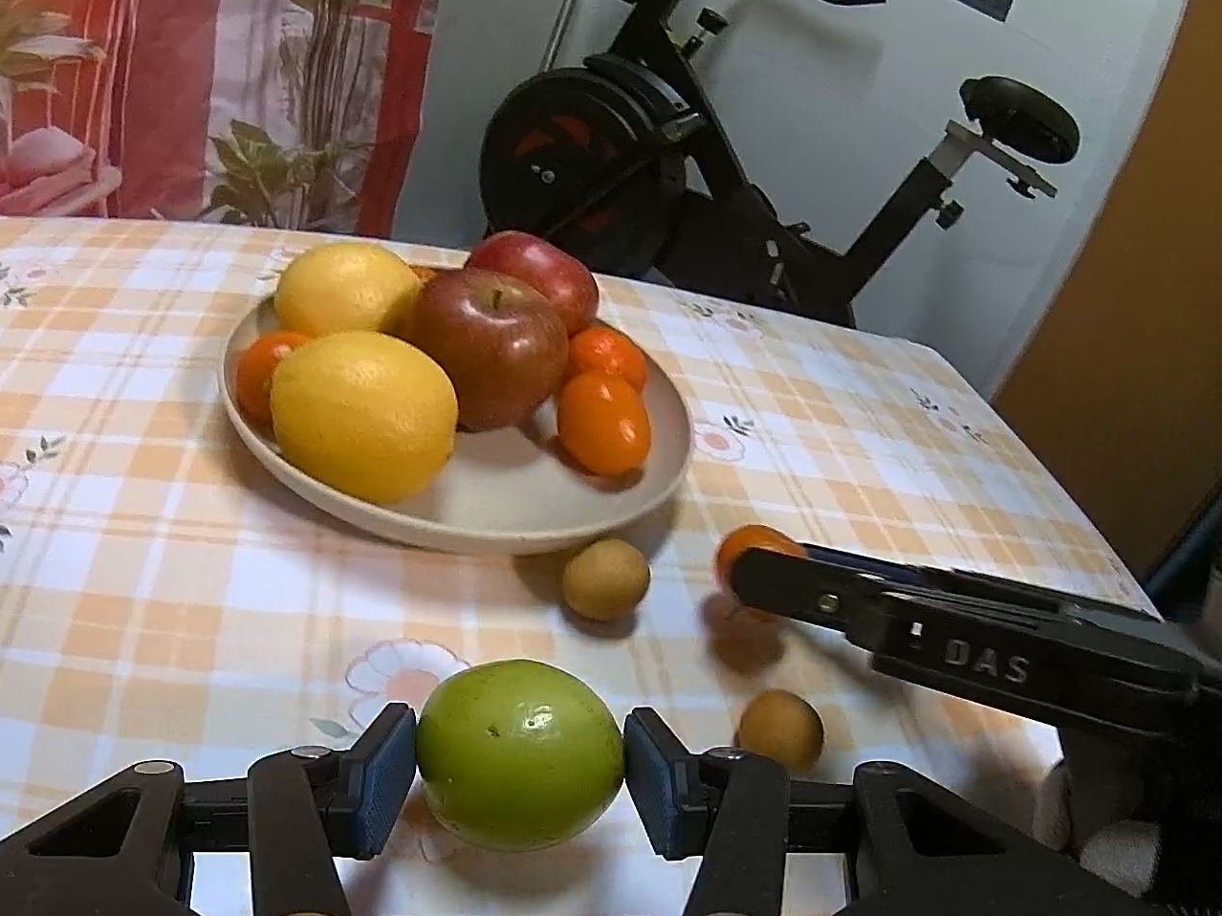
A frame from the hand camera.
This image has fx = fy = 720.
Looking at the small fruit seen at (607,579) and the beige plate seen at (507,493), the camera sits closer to the small fruit.
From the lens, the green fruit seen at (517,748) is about 5.3 inches away.
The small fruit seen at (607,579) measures 1.1 inches across.
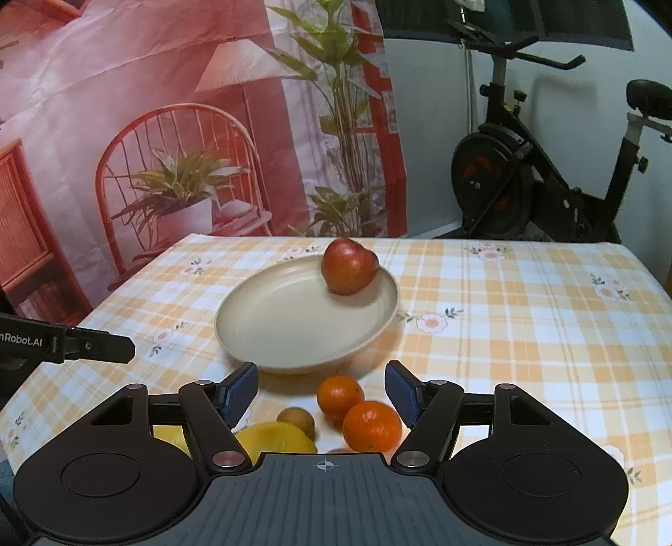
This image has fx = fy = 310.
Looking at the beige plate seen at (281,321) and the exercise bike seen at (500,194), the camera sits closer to the beige plate.
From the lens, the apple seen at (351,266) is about 12.7 inches away.
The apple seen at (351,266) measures 2.3 inches across.
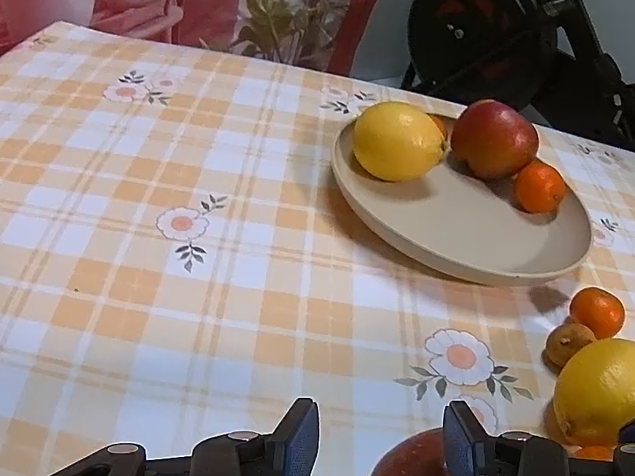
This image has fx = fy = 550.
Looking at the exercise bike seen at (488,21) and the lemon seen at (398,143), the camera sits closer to the lemon.
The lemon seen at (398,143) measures 2.5 inches across.
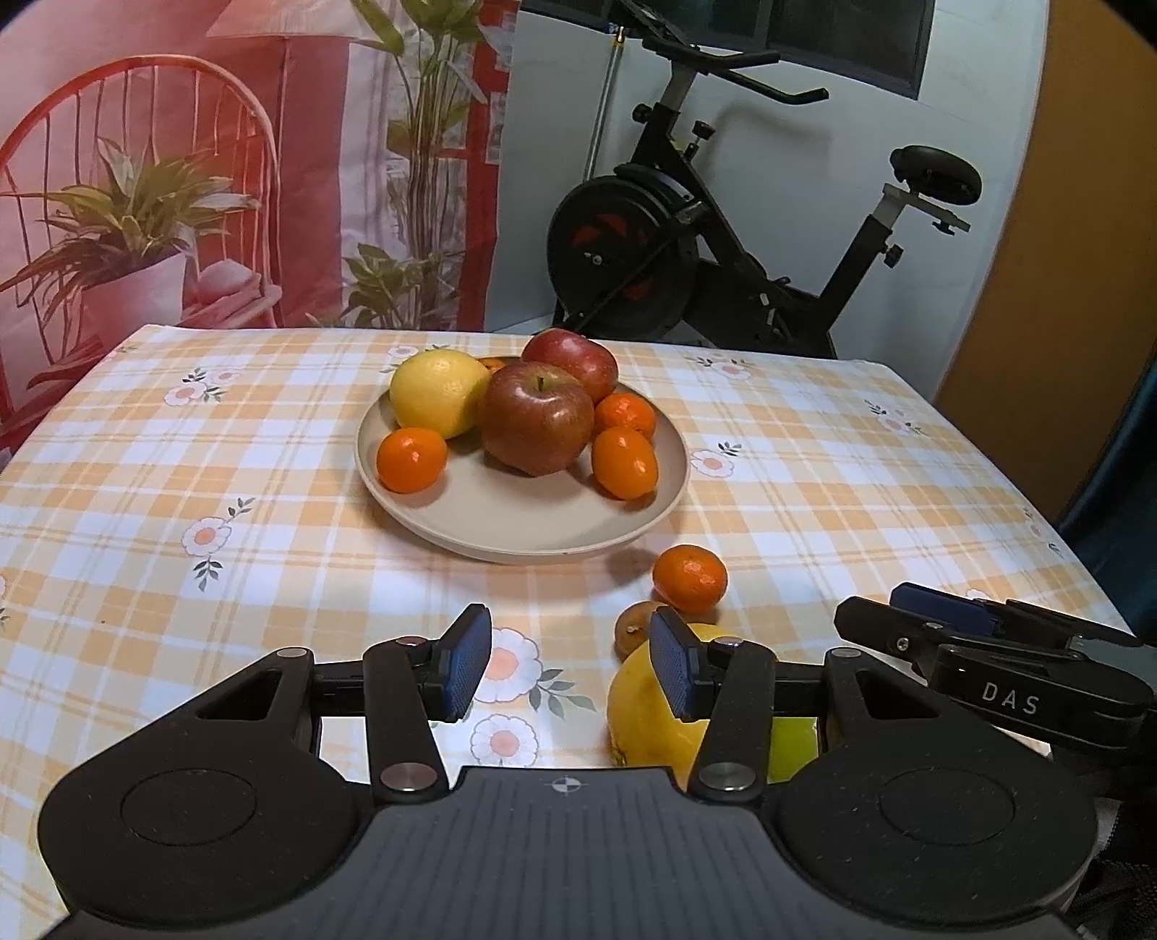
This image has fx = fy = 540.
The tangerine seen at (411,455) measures 1.5 inches across.
